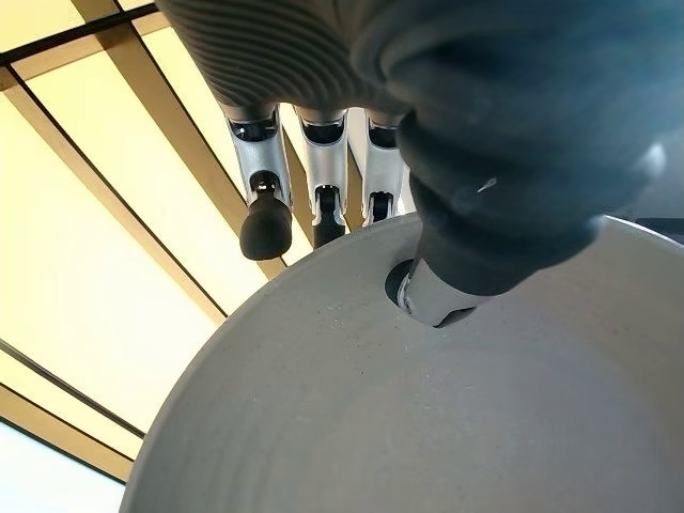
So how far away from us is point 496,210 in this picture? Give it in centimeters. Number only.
5.6
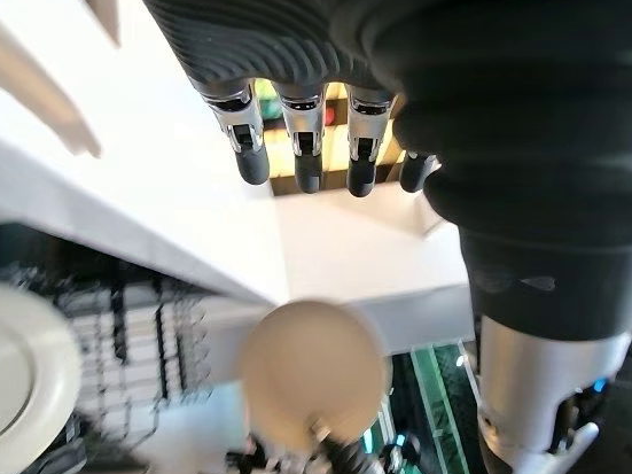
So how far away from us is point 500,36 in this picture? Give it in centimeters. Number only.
5.3
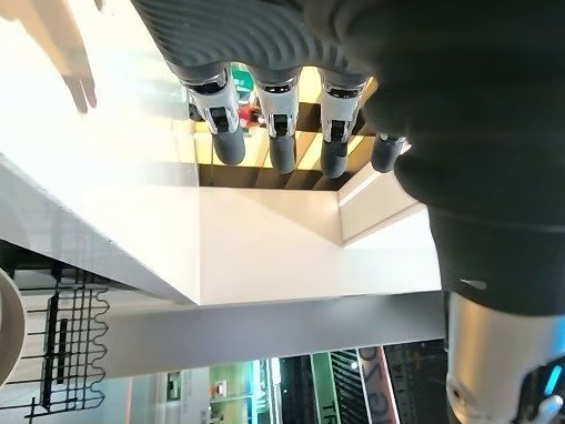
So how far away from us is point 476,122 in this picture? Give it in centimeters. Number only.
6.0
